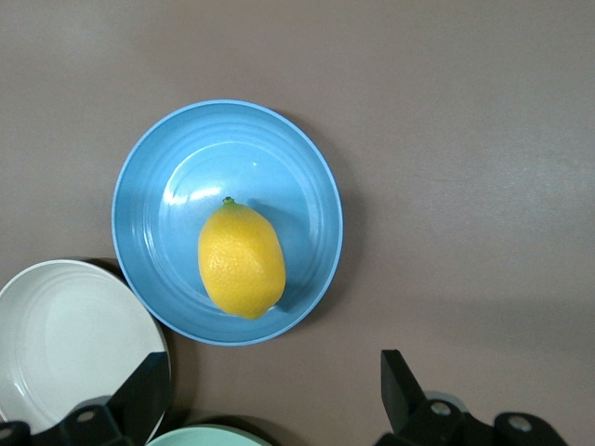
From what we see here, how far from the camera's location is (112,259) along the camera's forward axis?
1.115ft

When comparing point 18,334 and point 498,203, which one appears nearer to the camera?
point 498,203

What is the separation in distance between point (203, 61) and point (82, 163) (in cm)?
15.2

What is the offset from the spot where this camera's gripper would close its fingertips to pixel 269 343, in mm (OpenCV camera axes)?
(-16, 44, 150)

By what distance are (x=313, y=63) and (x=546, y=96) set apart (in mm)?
173

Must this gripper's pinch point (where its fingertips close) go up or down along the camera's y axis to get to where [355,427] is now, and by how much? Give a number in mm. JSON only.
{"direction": "down", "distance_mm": 113}

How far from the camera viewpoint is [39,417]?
13.98 inches

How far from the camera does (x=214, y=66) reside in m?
0.30

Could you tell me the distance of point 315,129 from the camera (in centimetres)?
29.2

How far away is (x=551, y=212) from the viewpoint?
0.858 feet

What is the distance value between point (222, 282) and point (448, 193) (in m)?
0.18

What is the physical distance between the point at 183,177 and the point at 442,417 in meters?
0.27

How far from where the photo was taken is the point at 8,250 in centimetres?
36.5

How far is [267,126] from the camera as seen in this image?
284mm

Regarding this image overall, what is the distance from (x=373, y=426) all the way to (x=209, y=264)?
0.20 m

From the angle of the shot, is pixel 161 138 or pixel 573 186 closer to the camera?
pixel 573 186

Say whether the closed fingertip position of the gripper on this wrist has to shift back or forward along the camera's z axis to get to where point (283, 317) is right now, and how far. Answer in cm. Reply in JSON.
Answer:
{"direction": "forward", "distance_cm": 12.5}

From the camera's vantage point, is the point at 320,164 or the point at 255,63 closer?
the point at 320,164

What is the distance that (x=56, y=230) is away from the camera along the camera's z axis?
0.35 metres

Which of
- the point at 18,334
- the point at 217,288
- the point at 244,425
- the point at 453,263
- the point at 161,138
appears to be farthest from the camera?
the point at 18,334

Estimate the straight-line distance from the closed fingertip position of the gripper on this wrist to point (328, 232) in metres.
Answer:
0.13

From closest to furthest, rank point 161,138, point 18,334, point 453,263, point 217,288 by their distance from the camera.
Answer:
point 217,288
point 453,263
point 161,138
point 18,334

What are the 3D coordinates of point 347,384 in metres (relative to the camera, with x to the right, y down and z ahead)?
(0.040, 0.135, 0.302)

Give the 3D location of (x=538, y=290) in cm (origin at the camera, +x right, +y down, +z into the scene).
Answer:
(17.9, 4.9, 26.7)

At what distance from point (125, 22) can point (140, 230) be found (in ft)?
0.61

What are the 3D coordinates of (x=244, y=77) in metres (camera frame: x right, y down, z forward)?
(-0.046, -0.123, 0.300)

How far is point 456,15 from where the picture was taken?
0.867ft
